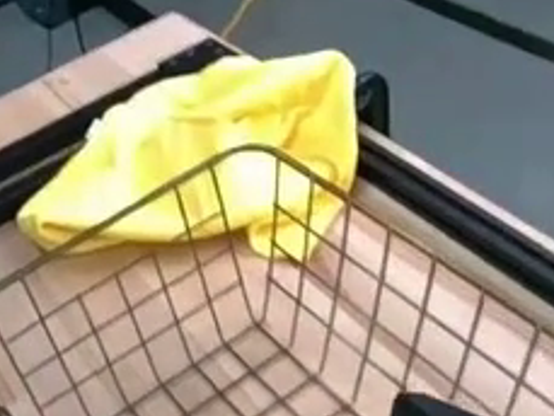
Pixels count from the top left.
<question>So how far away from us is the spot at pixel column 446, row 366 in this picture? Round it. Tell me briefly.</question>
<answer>Somewhere near 50 cm.</answer>
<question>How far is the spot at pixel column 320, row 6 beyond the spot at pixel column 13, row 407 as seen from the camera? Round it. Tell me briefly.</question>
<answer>Roughly 219 cm farther from the camera.</answer>
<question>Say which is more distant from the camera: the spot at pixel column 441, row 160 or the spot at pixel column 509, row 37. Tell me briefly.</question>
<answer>The spot at pixel column 509, row 37 is farther.</answer>
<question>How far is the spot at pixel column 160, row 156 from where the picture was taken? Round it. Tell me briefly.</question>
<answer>About 64 cm.</answer>
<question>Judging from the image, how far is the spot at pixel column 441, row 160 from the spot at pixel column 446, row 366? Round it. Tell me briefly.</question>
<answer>roughly 159 cm</answer>
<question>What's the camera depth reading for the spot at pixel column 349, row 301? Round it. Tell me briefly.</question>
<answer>That's 55 cm.</answer>
